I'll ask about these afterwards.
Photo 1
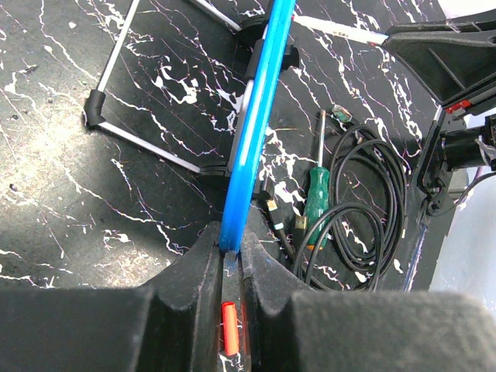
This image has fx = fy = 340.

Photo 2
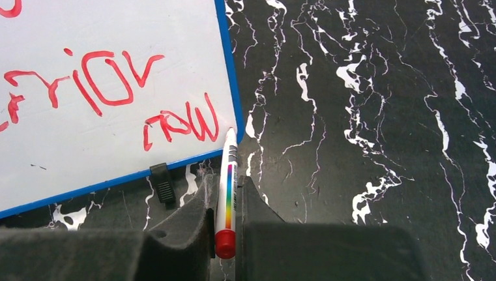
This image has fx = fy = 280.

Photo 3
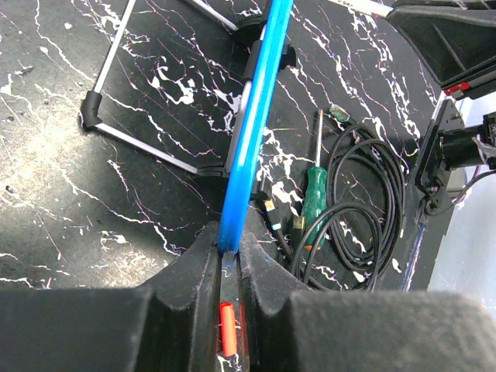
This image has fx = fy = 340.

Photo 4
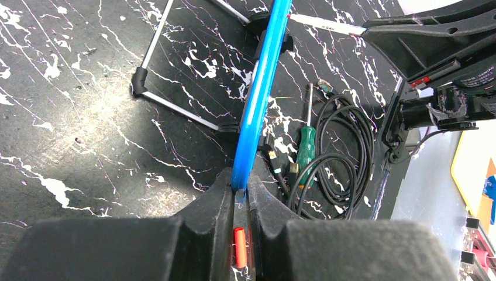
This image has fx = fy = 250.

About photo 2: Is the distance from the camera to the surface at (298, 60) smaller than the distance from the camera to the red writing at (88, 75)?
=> No
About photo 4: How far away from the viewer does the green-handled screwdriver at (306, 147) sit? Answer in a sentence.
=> The distance from the camera to the green-handled screwdriver at (306, 147) comes out to 35.1 centimetres.
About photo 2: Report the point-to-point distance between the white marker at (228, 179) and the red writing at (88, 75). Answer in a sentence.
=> The segment joining the white marker at (228, 179) and the red writing at (88, 75) has a length of 12.4 centimetres.
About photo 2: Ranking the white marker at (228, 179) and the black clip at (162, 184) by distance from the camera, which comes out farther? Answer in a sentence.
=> Between the white marker at (228, 179) and the black clip at (162, 184), the one lying at greater depth is the black clip.
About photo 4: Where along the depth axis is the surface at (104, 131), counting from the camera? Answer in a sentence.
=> The camera sees the surface at (104, 131) at a depth of 22.8 centimetres.
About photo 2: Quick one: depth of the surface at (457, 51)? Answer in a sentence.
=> The camera is separated from the surface at (457, 51) by 34.5 centimetres.
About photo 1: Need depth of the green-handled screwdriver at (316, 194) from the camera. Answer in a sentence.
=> The distance between the lens and the green-handled screwdriver at (316, 194) is 35.5 centimetres.
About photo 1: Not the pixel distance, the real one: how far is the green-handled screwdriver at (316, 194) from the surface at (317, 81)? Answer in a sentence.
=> distance from the green-handled screwdriver at (316, 194) to the surface at (317, 81) is roughly 13.8 centimetres
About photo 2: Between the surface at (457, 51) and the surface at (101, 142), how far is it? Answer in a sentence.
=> The surface at (101, 142) and the surface at (457, 51) are 40.3 centimetres apart.
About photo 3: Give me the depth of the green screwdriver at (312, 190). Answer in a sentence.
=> The green screwdriver at (312, 190) is at a depth of 35.6 centimetres.
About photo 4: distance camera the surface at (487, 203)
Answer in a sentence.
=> The surface at (487, 203) sits 84.3 centimetres from the camera.
